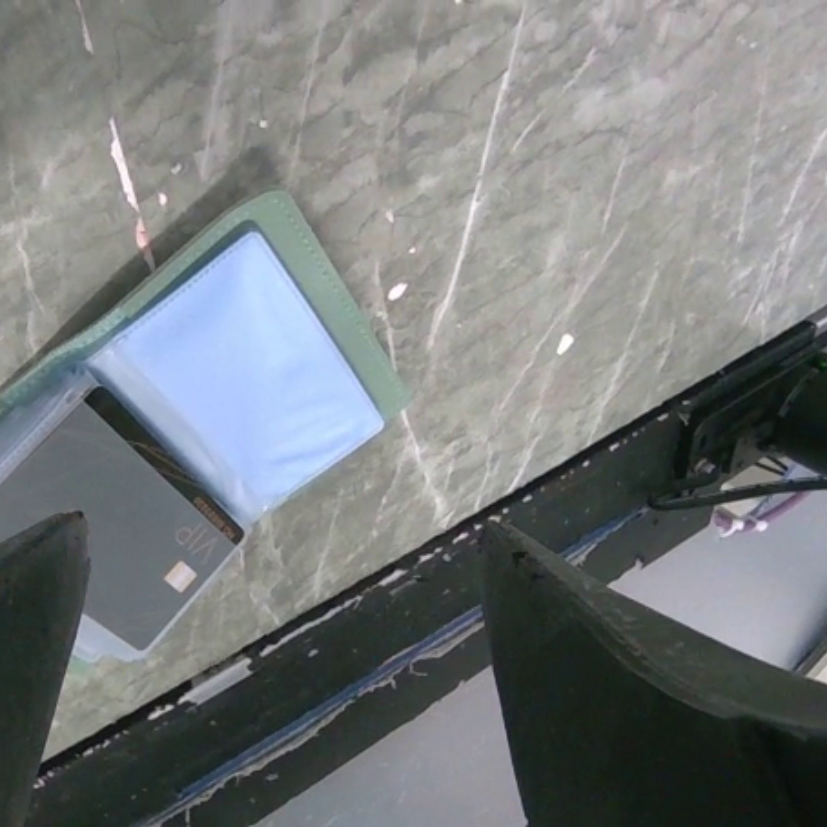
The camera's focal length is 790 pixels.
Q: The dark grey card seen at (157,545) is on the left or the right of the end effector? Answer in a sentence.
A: In the photo, the dark grey card seen at (157,545) is found to the left of the gripper.
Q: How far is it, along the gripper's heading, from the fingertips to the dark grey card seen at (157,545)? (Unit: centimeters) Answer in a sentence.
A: For the fingertips to be even with the dark grey card seen at (157,545), the arm must advance 5.3 cm.
